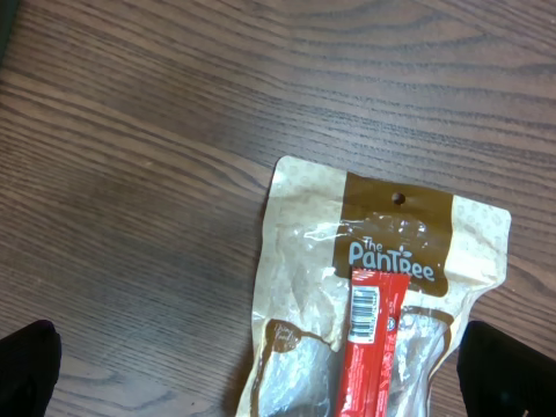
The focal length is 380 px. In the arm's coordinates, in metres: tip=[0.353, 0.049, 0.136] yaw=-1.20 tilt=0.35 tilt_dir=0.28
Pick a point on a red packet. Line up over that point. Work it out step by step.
Red packet: pixel (377, 287)
Where the gripper would land: (244, 237)
Error right in the picture: about 0.076 m
Error up in the picture: about -0.023 m
Picture right, in the arm's axes = (cos(yaw), sin(yaw)) = (cos(-1.20), sin(-1.20)) = (0.362, -0.932)
Picture up, in the arm's axes = (-sin(yaw), cos(yaw)) = (0.932, 0.362)
Move = error right * picture right + error up * picture up = 0.076 * (0.362, -0.932) + (-0.023) * (0.932, 0.362) = (0.006, -0.079) m
Goal = tip + move = (0.353, 0.049) + (0.006, -0.079) = (0.359, -0.030) m
Length of the move = sqrt(0.006^2 + (-0.079)^2) = 0.079 m
Lined up already (within 0.02 m)? 0.079 >= 0.02, so no
